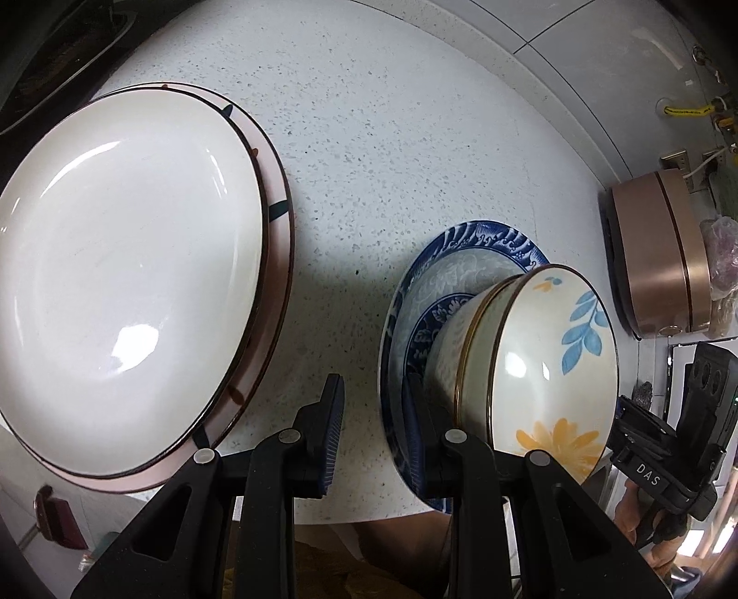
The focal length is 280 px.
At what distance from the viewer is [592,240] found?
13.17 inches

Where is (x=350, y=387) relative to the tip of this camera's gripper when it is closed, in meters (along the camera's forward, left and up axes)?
(0.016, 0.010, -0.006)

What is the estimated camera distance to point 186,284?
10.4 cm

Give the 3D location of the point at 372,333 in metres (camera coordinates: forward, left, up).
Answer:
(0.156, -0.002, -0.013)

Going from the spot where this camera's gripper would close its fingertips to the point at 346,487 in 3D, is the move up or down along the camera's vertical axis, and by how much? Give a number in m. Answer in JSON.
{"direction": "down", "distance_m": 0.065}

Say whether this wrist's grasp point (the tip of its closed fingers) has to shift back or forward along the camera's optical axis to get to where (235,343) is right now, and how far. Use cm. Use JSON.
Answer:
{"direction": "back", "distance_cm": 4.5}

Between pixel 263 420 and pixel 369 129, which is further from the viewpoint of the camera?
pixel 369 129

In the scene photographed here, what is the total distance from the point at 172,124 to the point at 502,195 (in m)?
0.26

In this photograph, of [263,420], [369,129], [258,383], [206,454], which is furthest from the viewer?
[369,129]

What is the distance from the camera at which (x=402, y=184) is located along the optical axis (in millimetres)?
178

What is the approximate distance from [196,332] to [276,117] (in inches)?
5.54

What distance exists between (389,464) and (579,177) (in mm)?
534

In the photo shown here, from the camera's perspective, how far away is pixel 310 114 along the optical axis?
155 mm

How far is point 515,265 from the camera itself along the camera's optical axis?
163 mm

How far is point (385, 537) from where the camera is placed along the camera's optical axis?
0.470ft

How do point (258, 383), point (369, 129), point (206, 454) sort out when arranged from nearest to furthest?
point (206, 454), point (258, 383), point (369, 129)

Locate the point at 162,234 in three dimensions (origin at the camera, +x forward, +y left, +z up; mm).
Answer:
(100, 94, 35)

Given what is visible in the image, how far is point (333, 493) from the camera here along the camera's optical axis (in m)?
0.13

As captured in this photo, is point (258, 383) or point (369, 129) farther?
point (369, 129)

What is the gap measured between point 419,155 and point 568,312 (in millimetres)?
152

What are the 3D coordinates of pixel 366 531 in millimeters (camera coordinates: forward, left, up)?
(139, 2, -139)

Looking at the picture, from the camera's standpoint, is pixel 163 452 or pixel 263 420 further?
pixel 263 420

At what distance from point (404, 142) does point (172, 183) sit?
0.527ft

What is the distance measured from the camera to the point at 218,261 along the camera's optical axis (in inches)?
4.20

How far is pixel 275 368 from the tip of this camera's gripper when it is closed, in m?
0.05

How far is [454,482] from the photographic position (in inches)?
2.41

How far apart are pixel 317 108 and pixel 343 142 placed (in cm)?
3.6
